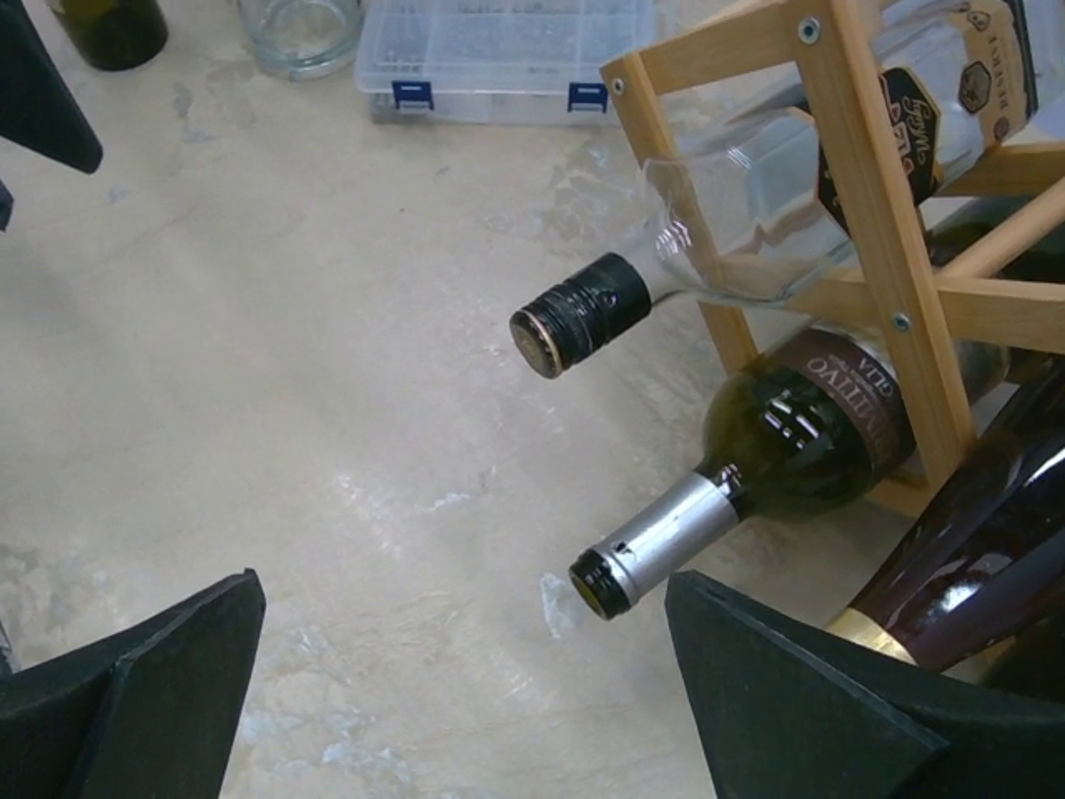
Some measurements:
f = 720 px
Question: What's the minimum gripper opening that fits around the black cap located at x=593, y=307 (mm)?
Answer: It measures about 27 mm.

Question: From the camera, how far is the black cap located at x=593, y=307 (mm)?
Answer: Close to 259 mm.

Question: What distance separates the brown label located at x=817, y=353 from the camera (mm)?
Answer: Close to 299 mm.

Question: Along whichever side is longest, how long is the black cap located at x=593, y=307 (mm)?
Answer: around 51 mm

Question: How long would a straight line from the black cap located at x=593, y=307 to the brown label located at x=817, y=353 be (mm)?
Answer: It's about 108 mm.

